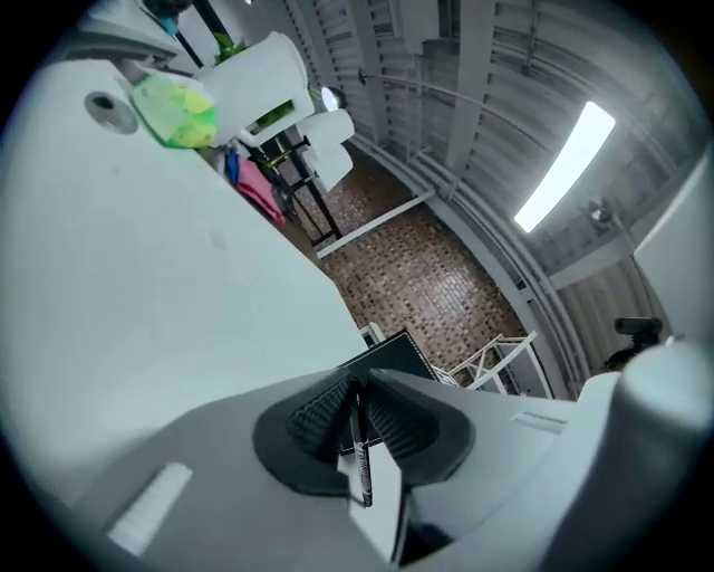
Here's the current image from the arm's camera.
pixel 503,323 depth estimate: 1.77 m
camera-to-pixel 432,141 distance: 2.18 m
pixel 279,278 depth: 0.27 m
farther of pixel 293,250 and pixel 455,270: pixel 455,270
